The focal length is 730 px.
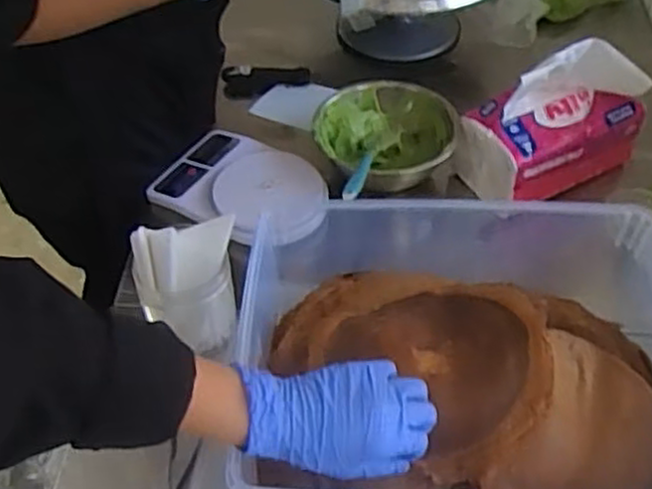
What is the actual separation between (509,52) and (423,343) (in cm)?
62.2

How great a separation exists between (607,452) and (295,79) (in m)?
0.625

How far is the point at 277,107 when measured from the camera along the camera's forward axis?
3.321 feet

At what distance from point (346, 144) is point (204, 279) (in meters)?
0.303

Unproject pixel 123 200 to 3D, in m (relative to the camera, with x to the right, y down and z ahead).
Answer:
(-0.235, -0.051, 0.844)

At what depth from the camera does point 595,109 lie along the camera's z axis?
2.673 ft

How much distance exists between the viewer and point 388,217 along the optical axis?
0.865 m

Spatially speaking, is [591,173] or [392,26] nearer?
[591,173]

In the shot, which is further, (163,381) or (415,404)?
(415,404)

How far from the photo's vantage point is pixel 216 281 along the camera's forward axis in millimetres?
671

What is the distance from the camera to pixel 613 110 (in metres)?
0.821

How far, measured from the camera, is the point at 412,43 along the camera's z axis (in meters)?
1.063

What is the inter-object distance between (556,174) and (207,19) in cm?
43.0

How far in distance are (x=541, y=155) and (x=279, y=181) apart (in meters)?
0.286

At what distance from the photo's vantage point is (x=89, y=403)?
0.467 metres

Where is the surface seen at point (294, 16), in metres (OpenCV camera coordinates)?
(-0.048, -0.346, 1.112)

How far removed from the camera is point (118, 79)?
0.854 meters

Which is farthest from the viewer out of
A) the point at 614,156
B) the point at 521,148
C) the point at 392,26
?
the point at 392,26

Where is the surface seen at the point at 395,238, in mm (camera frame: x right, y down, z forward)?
(81, -8, 870)

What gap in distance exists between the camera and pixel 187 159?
0.874 metres

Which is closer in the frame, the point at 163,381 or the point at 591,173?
the point at 163,381

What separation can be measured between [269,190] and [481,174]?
25.0cm

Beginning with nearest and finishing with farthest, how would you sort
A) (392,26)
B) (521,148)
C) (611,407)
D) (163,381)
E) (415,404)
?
1. (163,381)
2. (415,404)
3. (611,407)
4. (521,148)
5. (392,26)
